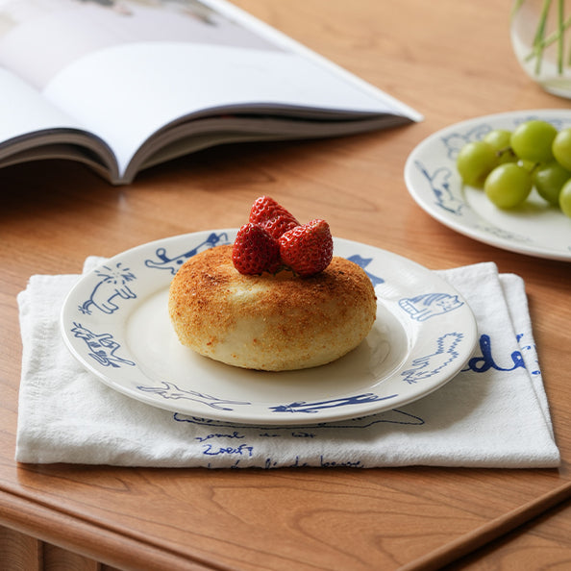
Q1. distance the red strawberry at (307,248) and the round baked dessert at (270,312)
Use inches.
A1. Around 1.4 in

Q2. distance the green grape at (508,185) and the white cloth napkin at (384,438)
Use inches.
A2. Around 10.5 in

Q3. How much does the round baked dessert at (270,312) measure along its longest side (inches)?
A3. Around 3.8 in

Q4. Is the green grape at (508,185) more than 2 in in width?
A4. No

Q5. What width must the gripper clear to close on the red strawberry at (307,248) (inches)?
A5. Around 1.1 in

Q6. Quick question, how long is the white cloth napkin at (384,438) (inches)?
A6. Around 9.2 in

